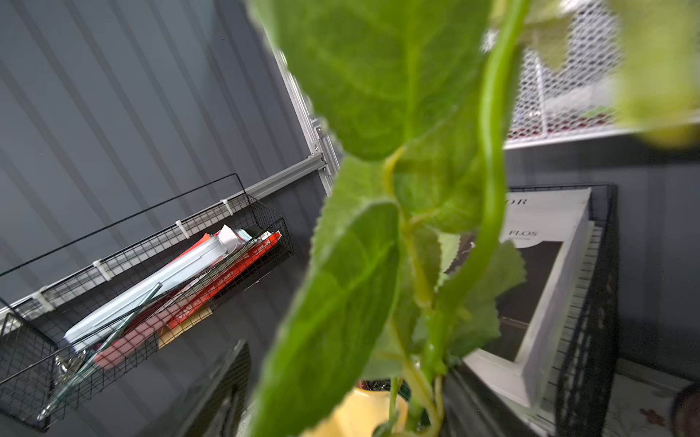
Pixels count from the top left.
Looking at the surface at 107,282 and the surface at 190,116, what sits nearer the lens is the surface at 107,282.
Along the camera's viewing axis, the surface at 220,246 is 37.5 centimetres out.
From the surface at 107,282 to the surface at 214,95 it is 36.9 centimetres.
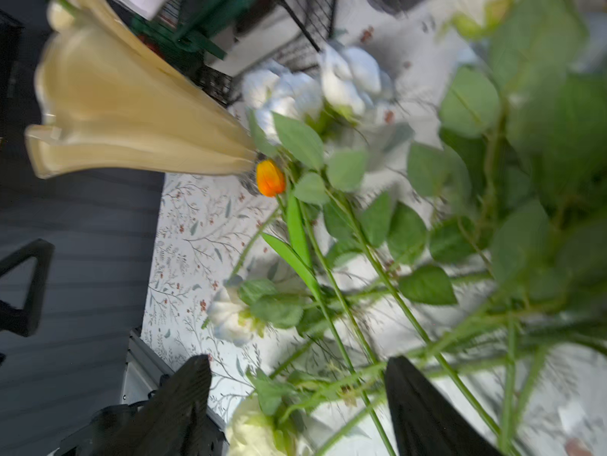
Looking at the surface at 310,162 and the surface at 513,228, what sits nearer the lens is the surface at 513,228.
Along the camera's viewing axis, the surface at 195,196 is 49.1 centimetres out.
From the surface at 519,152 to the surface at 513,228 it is 4.2 centimetres.
